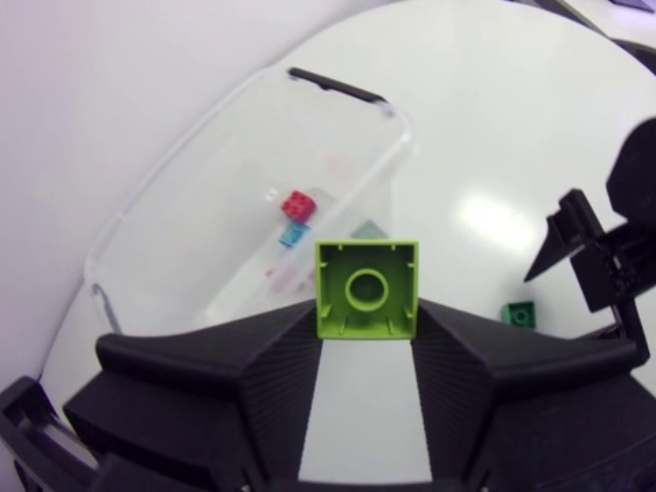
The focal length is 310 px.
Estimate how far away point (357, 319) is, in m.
0.100
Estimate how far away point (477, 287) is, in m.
0.317
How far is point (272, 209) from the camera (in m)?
0.369
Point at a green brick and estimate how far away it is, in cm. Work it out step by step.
Position in the image: (365, 268)
Edges: (365, 239), (365, 338)
Span in pixels = 338 - 239 = 99 px
True span ≈ 3.2 cm
Depth = focal length · true span / span in pixels = 310 · 3.2 / 99 = 10.0 cm
